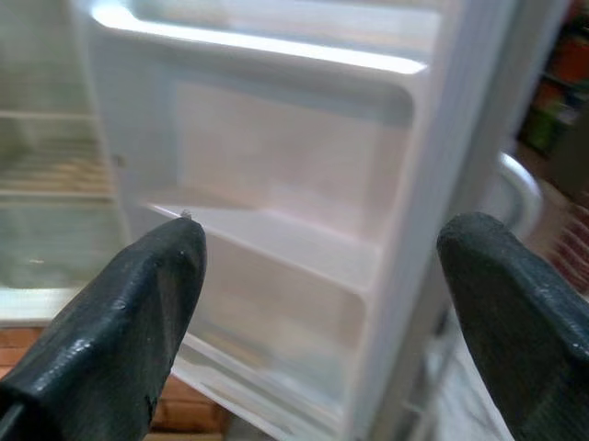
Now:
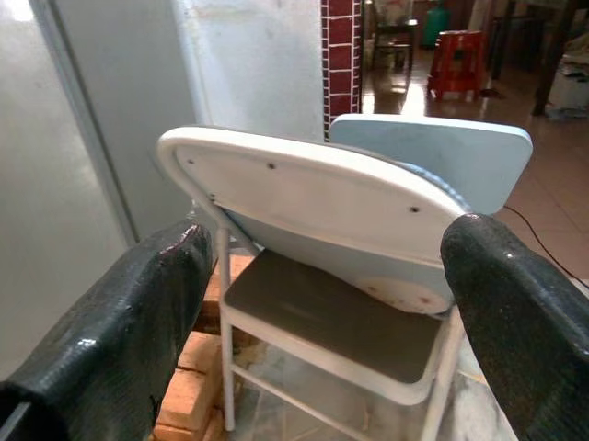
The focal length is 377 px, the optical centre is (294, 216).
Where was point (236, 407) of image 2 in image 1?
hidden
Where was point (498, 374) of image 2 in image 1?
on the gripper
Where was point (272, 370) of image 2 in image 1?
hidden
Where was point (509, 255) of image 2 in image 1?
on the gripper
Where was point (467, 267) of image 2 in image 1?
on the gripper
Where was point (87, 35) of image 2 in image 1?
out of view
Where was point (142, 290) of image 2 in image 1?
on the gripper
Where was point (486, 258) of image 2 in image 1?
on the gripper
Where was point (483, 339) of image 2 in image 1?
on the gripper
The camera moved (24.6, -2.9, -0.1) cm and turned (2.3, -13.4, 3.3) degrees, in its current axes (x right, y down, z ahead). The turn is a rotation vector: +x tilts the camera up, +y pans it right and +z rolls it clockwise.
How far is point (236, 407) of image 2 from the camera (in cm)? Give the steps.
Match in image 1: hidden, so can't triangulate
Depth by eye ~ 94.0 cm
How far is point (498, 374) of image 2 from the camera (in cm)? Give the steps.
Match in image 1: it moves with the camera, so can't triangulate
Depth by eye ~ 8.0 cm
